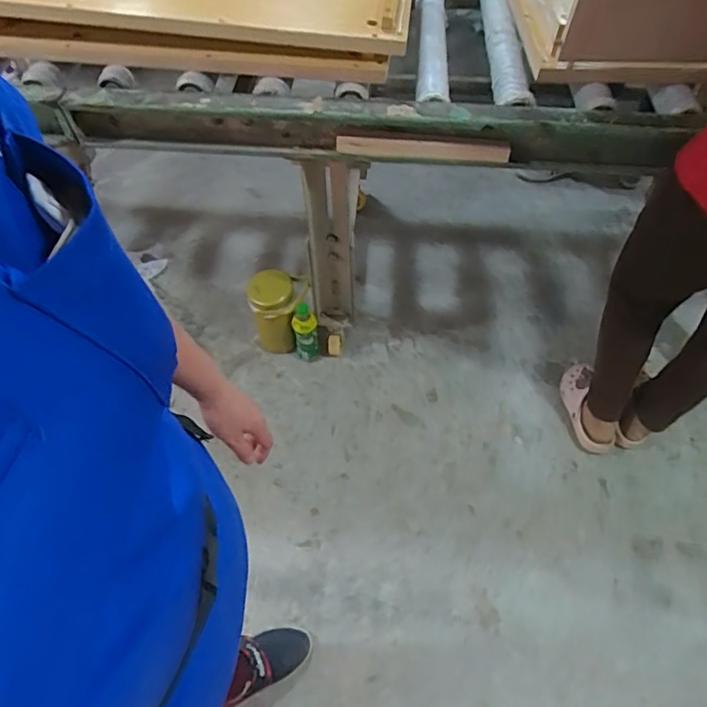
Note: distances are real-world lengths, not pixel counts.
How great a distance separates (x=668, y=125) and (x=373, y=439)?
0.94 metres

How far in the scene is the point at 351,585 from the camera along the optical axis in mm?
1207

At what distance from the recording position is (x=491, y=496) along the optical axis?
1299mm

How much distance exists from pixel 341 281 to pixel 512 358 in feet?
1.80

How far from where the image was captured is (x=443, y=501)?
1295 mm

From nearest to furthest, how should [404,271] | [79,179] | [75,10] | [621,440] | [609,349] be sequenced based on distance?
[79,179] → [75,10] → [609,349] → [621,440] → [404,271]

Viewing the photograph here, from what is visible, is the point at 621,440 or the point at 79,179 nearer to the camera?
the point at 79,179

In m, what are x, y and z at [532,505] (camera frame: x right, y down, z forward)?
(0.426, 0.359, 1.287)

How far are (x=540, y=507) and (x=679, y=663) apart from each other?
386 millimetres

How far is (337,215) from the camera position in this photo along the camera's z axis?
1.16 meters

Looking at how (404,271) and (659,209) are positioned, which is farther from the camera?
(404,271)

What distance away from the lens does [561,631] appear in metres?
1.15

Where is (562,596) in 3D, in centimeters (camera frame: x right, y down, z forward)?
(45.4, 52.6, 118.4)

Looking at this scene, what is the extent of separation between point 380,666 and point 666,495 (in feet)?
2.60

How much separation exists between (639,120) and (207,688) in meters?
1.03

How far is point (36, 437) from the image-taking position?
19.7 cm

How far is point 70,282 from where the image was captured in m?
0.20

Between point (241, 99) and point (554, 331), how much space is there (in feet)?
3.54

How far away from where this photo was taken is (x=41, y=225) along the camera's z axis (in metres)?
0.23

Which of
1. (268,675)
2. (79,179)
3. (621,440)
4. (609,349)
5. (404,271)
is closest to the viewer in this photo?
(79,179)

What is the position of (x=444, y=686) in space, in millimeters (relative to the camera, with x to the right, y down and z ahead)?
(183, 667, 1101)

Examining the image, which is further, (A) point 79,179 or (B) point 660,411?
(B) point 660,411

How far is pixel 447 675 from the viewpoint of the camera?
1111 mm
